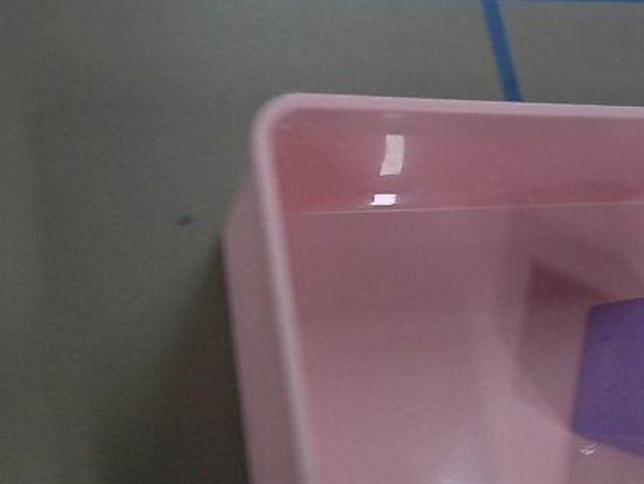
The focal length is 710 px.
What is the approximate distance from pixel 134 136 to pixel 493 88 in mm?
170

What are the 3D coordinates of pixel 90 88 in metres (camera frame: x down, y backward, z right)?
(-0.058, -0.277, -0.087)

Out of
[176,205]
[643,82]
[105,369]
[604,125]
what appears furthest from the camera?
[643,82]

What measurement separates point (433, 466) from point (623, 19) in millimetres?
264

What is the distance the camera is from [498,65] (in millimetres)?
344

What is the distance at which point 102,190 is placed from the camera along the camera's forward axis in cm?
26.9

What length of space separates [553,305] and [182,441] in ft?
0.549

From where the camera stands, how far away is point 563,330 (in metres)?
0.313

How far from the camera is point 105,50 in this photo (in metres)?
0.282

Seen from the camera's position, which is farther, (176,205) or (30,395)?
(176,205)

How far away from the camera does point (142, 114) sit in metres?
0.281

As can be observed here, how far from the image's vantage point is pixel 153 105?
0.283 m

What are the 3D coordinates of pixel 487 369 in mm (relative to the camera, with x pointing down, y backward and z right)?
(53, -295, 69)

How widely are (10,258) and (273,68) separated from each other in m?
0.126

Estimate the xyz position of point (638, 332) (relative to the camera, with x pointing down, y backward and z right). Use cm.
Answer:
(3.8, -28.8, 13.1)

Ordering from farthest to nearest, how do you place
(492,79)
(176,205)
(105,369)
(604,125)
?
(492,79), (176,205), (105,369), (604,125)

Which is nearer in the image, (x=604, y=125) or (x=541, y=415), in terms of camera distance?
(x=604, y=125)

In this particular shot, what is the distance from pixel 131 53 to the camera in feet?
0.934

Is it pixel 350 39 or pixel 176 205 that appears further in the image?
pixel 350 39

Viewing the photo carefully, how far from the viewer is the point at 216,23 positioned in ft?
0.984

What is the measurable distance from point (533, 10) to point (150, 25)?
0.194 m

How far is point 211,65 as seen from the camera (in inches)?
11.59

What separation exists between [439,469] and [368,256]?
0.286 feet
